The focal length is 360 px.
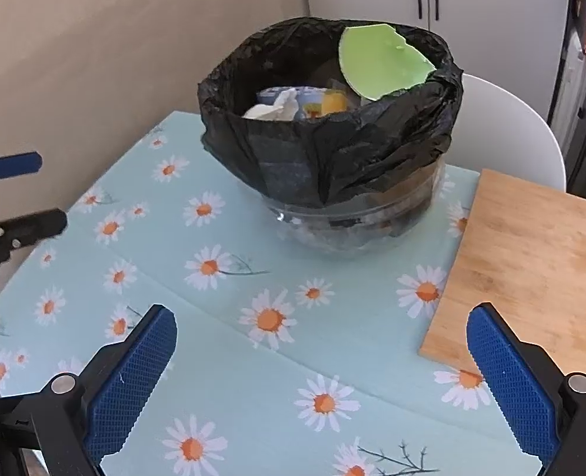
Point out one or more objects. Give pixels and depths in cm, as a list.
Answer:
- bin [335, 144]: 23.8 cm
- white chair [506, 121]: 42.5 cm

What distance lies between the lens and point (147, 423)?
0.31m

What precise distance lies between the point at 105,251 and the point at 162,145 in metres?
0.24

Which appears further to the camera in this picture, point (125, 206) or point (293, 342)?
point (125, 206)

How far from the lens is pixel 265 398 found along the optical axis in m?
0.31

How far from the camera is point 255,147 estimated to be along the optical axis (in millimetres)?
273

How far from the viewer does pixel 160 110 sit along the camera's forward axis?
70.2 cm

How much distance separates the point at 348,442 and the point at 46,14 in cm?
72.5

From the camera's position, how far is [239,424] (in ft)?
0.99

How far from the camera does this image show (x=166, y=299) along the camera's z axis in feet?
1.33

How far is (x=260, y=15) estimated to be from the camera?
2.787 feet

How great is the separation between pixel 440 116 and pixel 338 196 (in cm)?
10.0

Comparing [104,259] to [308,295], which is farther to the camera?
[104,259]

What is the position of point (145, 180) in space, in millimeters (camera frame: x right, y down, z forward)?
(-246, -90, 560)

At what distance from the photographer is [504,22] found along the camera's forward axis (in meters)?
0.91

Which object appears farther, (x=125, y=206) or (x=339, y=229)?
(x=125, y=206)

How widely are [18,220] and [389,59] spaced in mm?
310

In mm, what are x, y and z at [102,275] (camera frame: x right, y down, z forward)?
(-262, 56, 449)
